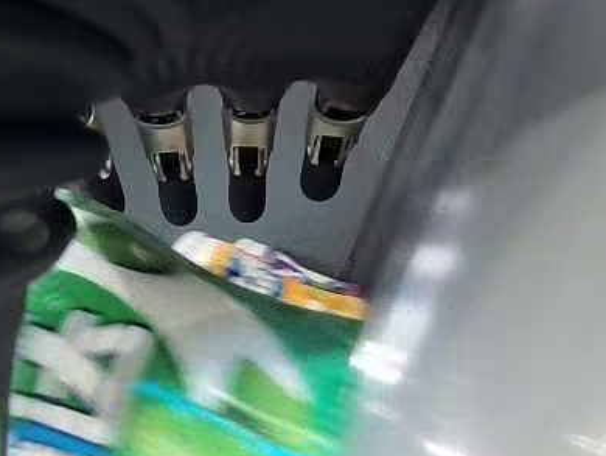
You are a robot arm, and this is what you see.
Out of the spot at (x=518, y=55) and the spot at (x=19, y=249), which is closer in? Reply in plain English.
The spot at (x=19, y=249) is nearer.

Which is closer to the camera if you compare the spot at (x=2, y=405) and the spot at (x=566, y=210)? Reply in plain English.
The nearer one is the spot at (x=2, y=405).

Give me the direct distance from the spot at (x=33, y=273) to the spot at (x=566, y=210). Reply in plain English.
134mm or so.

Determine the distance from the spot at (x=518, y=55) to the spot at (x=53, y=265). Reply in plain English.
roughly 180mm

